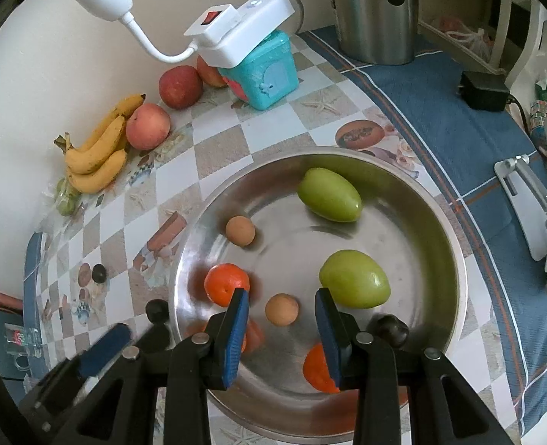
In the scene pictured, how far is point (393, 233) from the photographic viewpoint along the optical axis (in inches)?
6.84

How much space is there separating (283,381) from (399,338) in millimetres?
99

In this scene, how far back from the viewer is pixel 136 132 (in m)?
0.277

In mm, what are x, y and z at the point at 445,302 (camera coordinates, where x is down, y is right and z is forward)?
(56, 123, 126)

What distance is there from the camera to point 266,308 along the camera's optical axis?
17.1cm

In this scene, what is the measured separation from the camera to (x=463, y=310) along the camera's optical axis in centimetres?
11.0

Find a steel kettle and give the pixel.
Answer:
(376, 15)

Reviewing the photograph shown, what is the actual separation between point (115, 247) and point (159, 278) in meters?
0.107

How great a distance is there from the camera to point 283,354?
0.555 feet

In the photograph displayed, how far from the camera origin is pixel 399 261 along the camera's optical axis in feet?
0.545

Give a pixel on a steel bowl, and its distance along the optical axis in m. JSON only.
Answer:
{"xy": [448, 240], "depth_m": 0.131}

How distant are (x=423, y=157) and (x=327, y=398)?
0.236m

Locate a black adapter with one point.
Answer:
(484, 89)

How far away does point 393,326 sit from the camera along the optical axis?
0.439 feet

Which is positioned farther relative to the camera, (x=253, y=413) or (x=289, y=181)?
(x=289, y=181)

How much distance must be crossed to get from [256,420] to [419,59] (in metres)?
0.478

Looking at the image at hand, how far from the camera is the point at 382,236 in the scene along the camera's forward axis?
177 mm

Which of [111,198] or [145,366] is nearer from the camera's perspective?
[145,366]

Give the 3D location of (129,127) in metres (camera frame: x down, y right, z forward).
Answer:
(-0.146, -0.217, 0.281)

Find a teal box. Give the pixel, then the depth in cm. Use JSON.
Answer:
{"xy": [266, 76], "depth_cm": 22.8}

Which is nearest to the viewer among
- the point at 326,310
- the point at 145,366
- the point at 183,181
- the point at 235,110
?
the point at 145,366
